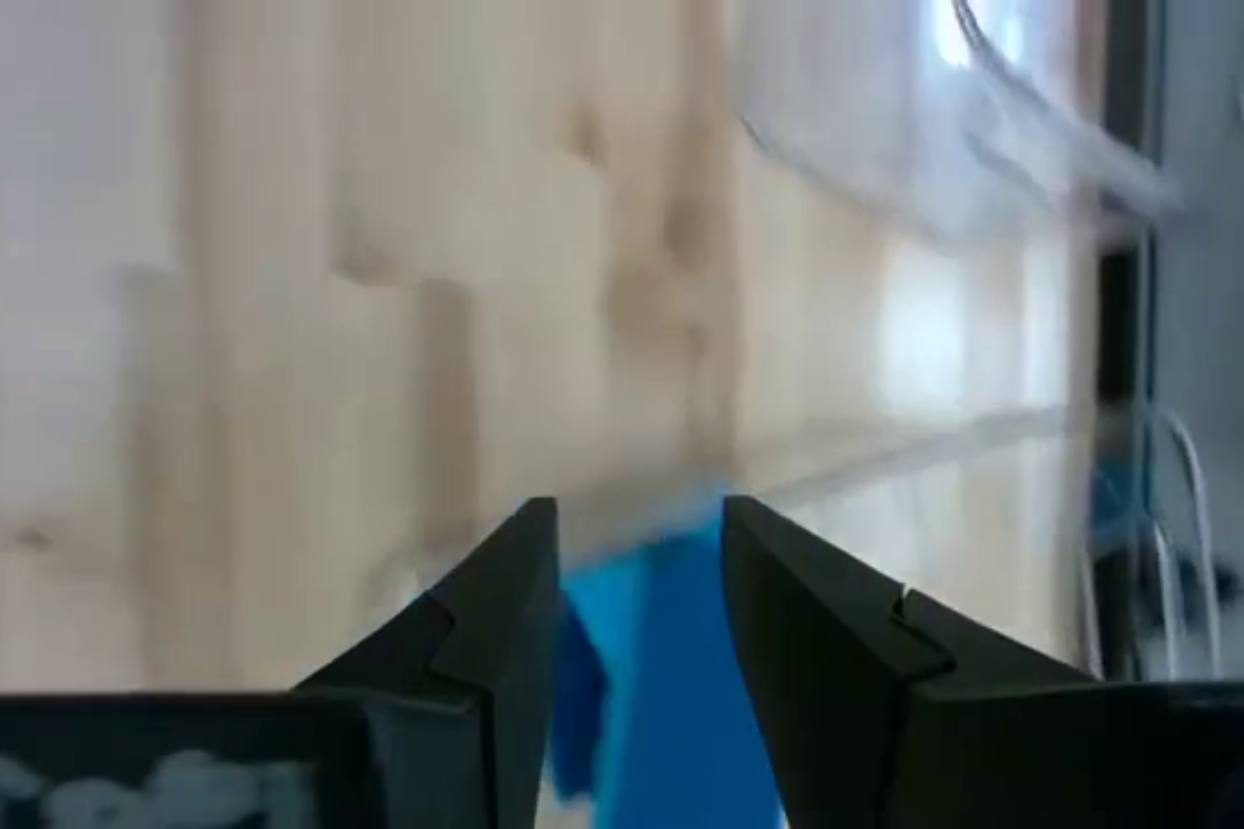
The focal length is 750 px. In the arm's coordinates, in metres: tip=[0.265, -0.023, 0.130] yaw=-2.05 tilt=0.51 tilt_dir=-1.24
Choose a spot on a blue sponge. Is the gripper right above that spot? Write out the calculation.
Blue sponge: pixel (648, 657)
Where the gripper would land: (467, 474)
Offset right in the picture ≈ 0.042 m
Offset up in the picture ≈ -0.049 m
Picture right, in the arm's axes = (cos(yaw), sin(yaw)) = (cos(-2.05), sin(-2.05)) = (-0.461, -0.887)
Picture up, in the arm's axes = (-sin(yaw), cos(yaw)) = (0.887, -0.461)
Move = offset right · picture right + offset up · picture up = 0.042 · (-0.461, -0.887) + (-0.049) · (0.887, -0.461) = (-0.063, -0.015) m
Goal = tip + move = (0.265, -0.023) + (-0.063, -0.015) = (0.202, -0.038) m
Length of the move = √((-0.063)² + (-0.015)²) = 0.065 m
Lined up (within 0.02 m)? 0.065 ≥ 0.02, so no
